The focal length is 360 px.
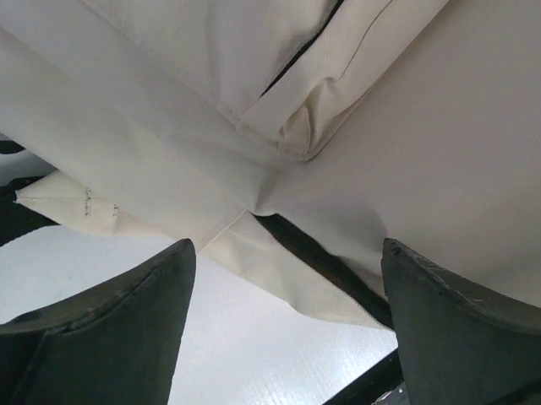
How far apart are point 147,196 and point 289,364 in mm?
191

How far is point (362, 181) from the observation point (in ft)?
0.508

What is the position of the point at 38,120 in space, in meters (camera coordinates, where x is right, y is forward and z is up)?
(-0.109, 0.178, 0.039)

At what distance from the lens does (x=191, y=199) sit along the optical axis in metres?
0.181

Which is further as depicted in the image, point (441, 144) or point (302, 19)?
point (441, 144)

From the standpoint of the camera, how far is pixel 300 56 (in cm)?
13.2

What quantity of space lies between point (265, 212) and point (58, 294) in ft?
0.525

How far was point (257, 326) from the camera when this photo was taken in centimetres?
28.3

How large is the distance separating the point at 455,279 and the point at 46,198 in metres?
0.211

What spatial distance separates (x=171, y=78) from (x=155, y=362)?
108mm

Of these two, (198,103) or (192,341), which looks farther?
(192,341)

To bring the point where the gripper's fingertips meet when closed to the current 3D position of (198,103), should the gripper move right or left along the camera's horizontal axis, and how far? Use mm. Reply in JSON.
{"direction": "left", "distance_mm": 38}

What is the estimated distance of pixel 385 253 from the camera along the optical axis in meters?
0.140

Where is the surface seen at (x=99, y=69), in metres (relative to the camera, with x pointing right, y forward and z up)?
(-0.072, 0.158, 0.056)

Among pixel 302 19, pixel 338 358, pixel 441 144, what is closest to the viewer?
pixel 302 19

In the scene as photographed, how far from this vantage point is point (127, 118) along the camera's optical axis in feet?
0.555

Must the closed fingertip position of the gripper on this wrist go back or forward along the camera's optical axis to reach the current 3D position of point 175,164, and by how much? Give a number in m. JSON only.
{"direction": "forward", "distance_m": 0.026}

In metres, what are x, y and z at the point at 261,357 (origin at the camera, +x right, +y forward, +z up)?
(-0.006, 0.286, -0.122)

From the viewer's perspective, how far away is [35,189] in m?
0.210

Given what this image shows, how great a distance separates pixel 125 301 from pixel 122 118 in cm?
10.9

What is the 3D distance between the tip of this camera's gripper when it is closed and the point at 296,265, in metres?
0.032

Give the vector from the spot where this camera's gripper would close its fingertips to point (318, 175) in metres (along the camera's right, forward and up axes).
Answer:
(0.014, 0.011, 0.030)

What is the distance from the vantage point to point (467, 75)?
0.488 feet

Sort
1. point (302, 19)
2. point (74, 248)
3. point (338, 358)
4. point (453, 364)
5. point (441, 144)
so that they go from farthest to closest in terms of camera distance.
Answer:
point (338, 358), point (74, 248), point (441, 144), point (302, 19), point (453, 364)

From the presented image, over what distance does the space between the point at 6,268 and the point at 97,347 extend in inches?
7.70

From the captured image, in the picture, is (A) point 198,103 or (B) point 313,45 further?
(A) point 198,103

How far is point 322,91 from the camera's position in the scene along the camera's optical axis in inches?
5.49
